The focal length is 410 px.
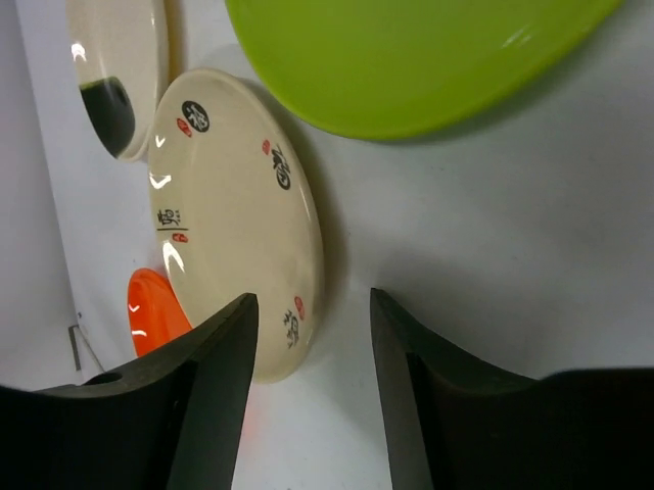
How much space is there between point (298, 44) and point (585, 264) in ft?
0.377

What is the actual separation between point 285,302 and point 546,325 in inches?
4.68

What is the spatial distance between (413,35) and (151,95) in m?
0.192

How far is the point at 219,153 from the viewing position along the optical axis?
0.210m

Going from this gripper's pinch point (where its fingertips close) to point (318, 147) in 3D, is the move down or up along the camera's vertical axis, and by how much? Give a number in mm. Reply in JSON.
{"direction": "up", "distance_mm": 58}

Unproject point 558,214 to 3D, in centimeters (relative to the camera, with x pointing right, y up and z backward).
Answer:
(5.8, 0.8, -10.1)

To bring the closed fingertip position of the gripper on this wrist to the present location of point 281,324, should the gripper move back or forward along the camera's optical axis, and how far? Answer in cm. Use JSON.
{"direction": "forward", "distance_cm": 5.2}

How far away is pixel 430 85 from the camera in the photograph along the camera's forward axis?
108 millimetres

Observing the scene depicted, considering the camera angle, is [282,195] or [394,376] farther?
[282,195]

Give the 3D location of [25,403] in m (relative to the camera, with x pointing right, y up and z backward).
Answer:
(-0.031, -0.016, -0.040)

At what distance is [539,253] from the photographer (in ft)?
0.350

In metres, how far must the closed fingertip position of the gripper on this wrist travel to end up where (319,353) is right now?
0.050

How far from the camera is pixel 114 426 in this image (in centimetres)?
5.1

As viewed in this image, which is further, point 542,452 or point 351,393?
point 351,393

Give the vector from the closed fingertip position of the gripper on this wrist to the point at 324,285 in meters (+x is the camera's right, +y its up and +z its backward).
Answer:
(0.003, 0.003, -0.023)

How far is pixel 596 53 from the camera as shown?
88mm

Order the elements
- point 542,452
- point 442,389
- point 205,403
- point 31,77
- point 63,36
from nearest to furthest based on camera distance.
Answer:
point 542,452
point 442,389
point 205,403
point 63,36
point 31,77

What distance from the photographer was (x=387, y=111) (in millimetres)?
117

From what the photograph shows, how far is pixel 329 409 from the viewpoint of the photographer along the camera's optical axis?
19.3 cm

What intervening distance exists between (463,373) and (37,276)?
72.6cm

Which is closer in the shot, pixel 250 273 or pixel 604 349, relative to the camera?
pixel 604 349

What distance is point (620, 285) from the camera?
95mm

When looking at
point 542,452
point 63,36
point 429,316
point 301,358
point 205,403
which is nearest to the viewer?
point 542,452

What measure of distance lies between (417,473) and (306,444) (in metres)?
0.159

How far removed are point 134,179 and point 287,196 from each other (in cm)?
18.6

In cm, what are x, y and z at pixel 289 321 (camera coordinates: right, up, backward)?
(-1.9, -3.5, -19.5)

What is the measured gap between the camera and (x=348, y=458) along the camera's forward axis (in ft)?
0.628
